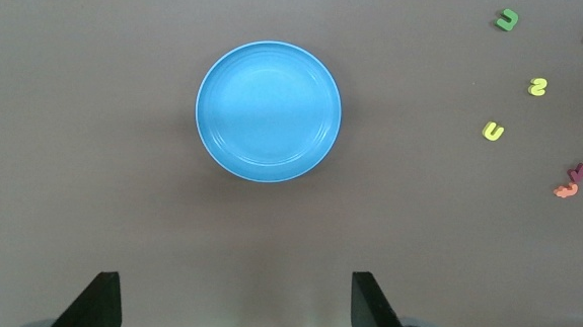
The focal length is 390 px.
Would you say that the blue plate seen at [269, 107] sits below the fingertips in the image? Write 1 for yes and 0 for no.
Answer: 0
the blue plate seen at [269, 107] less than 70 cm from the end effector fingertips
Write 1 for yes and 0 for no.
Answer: 1
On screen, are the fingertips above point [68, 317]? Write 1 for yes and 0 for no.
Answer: 1
